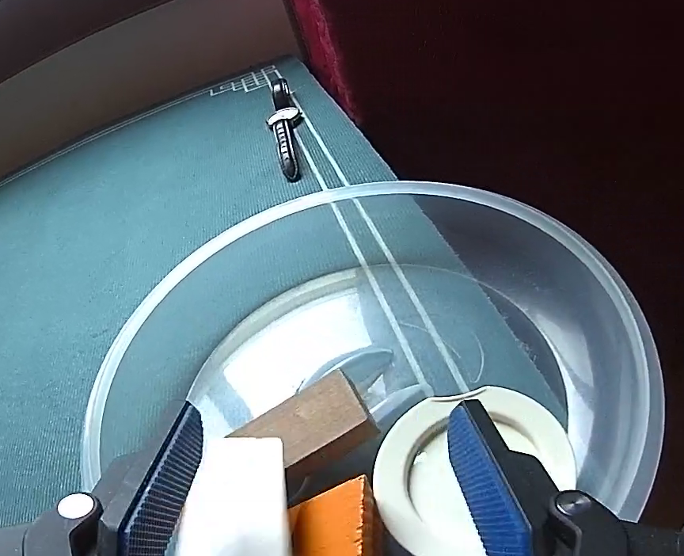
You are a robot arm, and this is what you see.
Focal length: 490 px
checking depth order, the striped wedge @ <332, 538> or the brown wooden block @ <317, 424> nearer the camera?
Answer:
the striped wedge
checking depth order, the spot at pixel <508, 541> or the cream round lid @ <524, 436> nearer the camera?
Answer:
the spot at pixel <508, 541>
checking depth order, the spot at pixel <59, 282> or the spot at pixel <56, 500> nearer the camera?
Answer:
the spot at pixel <56, 500>
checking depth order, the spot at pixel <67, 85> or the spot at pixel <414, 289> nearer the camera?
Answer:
the spot at pixel <414, 289>
